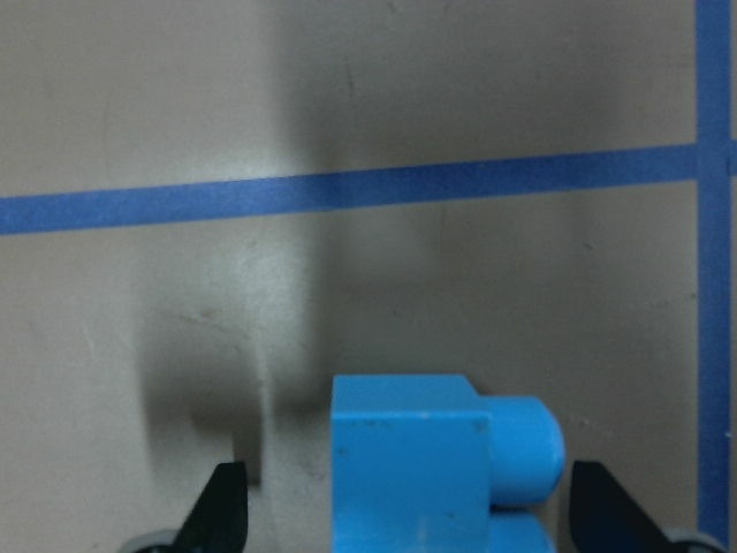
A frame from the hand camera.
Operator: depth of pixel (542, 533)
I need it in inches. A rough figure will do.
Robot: 5
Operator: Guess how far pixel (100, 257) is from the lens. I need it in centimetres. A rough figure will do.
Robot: 15
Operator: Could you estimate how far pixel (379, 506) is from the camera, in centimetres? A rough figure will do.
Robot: 12
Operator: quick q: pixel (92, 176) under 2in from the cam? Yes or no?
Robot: no
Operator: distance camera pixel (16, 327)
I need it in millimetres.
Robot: 148
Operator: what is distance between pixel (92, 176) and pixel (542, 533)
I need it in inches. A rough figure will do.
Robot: 6
